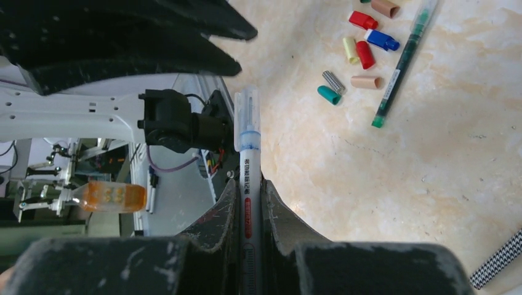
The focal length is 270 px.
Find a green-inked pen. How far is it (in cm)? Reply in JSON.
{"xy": [415, 34], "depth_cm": 24.7}
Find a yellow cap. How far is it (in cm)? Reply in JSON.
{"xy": [348, 41], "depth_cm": 30.3}
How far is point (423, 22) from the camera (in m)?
0.245
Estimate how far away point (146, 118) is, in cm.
38.4
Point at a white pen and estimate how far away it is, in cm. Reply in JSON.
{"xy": [247, 117], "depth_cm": 14.9}
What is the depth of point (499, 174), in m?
0.195
